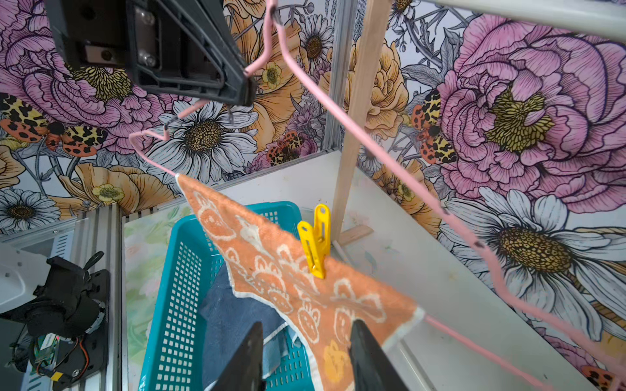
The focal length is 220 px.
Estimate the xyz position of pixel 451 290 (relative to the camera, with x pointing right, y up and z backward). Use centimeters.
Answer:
(32.3, -17.9, -49.1)

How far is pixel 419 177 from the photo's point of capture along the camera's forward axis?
582mm

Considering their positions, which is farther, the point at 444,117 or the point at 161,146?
the point at 161,146

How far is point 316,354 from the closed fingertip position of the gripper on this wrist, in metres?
0.183

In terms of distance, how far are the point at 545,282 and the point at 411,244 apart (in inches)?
9.42

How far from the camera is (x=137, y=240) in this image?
537mm

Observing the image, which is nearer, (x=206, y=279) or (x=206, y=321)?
(x=206, y=321)

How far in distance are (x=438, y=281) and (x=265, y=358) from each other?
1.320 feet

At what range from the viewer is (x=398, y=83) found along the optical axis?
542mm

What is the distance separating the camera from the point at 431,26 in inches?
17.32

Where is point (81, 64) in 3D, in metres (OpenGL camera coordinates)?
(-0.135, 0.078, -0.131)

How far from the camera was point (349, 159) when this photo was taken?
369mm

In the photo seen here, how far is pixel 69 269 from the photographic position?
355 millimetres

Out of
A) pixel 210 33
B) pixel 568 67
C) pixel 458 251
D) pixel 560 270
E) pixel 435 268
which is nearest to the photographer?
pixel 210 33

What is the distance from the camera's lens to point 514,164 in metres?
0.396

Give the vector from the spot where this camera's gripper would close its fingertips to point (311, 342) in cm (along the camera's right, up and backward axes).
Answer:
(0.4, -9.7, -15.5)

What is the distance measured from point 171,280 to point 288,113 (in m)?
0.534

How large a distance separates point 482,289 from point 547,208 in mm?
212

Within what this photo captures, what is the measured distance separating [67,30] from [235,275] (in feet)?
0.889

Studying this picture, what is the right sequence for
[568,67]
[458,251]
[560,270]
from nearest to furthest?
[568,67]
[560,270]
[458,251]

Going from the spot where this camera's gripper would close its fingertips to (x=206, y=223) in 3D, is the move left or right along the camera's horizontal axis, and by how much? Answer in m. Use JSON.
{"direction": "left", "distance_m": 0.119}

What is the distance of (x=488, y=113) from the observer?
40.3 centimetres

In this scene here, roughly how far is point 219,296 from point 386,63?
2.071 feet

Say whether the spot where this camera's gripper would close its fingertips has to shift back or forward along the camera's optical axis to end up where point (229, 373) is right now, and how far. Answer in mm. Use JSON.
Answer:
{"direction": "back", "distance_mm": 29}

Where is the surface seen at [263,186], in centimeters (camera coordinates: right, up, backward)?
(-13.6, 5.2, -68.4)

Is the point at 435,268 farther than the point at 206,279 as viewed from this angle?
Yes

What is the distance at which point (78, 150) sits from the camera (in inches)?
19.58
